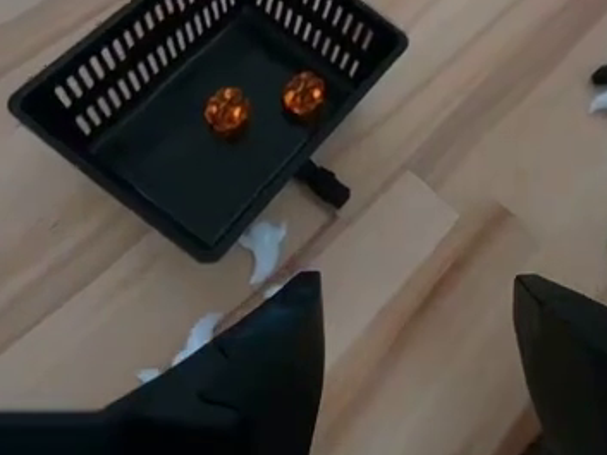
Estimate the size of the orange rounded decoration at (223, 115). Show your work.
Physical size ~ 2.4 cm
Endpoints: (211, 128), (243, 97)
Apparent size = sqrt((243 - 211)**2 + (128 - 97)**2) = 45 px
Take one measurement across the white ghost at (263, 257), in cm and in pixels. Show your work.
Physical size ~ 3.1 cm
Endpoints: (263, 222), (263, 282)
Apparent size = 282 - 222 = 60 px
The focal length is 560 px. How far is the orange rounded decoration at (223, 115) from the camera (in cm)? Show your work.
Depth = focal length * physical size / apparent size = 560 * 2.4 / 45 = 29.9 cm
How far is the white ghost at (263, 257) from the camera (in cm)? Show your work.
Depth = focal length * physical size / apparent size = 560 * 3.1 / 60 = 28.9 cm
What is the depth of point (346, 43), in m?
0.311
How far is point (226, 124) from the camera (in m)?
0.298
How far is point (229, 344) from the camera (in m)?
0.074
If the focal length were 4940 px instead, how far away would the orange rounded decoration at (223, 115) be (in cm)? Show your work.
Depth = focal length * physical size / apparent size = 4940 * 2.4 / 45 = 263.5 cm
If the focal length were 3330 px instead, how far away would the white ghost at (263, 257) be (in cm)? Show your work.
Depth = focal length * physical size / apparent size = 3330 * 3.1 / 60 = 172.1 cm
